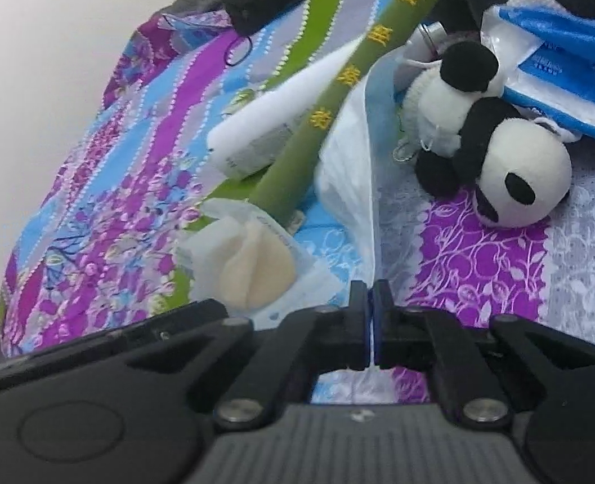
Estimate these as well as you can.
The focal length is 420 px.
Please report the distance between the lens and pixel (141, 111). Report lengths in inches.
26 inches

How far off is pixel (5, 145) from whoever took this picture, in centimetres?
110 centimetres

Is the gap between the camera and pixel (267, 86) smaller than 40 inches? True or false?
true

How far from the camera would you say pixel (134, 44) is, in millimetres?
789 millimetres

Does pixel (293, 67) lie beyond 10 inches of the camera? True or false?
true

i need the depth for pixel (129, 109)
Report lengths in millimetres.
694 millimetres

